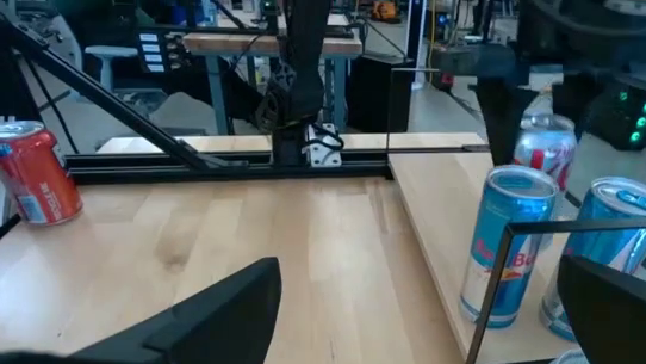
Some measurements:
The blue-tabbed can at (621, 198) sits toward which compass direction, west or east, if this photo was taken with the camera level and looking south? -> west
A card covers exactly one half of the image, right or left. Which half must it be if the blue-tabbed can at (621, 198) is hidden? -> right
